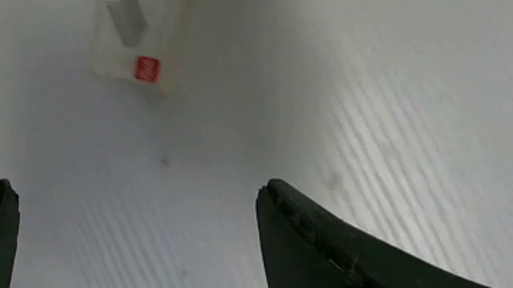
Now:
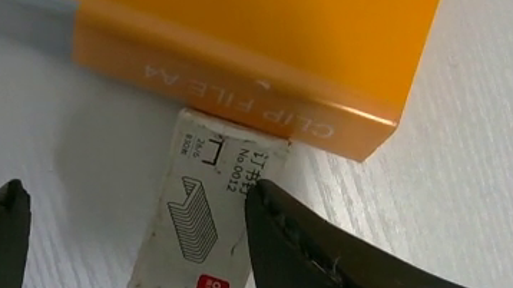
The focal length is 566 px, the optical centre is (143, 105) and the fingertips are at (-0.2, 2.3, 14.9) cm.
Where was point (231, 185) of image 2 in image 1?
out of view
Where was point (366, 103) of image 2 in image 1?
out of view
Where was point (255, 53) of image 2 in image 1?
out of view
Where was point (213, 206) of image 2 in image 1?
[140, 0]
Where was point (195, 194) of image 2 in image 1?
out of view
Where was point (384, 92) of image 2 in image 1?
out of view
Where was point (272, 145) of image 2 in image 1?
out of view
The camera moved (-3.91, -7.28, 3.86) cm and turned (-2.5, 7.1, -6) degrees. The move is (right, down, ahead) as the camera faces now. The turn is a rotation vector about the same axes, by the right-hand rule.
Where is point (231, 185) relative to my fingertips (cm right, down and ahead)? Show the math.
In image 1: out of view, so can't triangulate
Depth ≈ 15.1 cm
Right of the camera = (x − centre x) × depth ÷ focal length = (231 − 143) × 15.1 ÷ 566 = 2.3 cm
Down from the camera = (y − centre y) × depth ÷ focal length = (185 − 105) × 15.1 ÷ 566 = 2.1 cm
Offset = (right, down, depth) − fingertips = (2.3, 2.1, 15.1) − (-0.2, 2.3, 14.9) = (2.5, -0.2, 0.2) cm
Would closing now pinch that exact spot? maybe
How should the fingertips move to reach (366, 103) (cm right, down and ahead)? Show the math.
In image 1: out of view, so can't triangulate
Depth ≈ 13.8 cm
Right of the camera = (x − centre x) × depth ÷ focal length = (366 − 143) × 13.8 ÷ 566 = 5.4 cm
Down from the camera = (y − centre y) × depth ÷ focal length = (103 − 105) × 13.8 ÷ 566 = 0.0 cm
Offset = (right, down, depth) − fingertips = (5.4, 0.0, 13.8) − (-0.2, 2.3, 14.9) = (5.6, -2.3, -1.1) cm
Would closing now pinch that exact spot? no
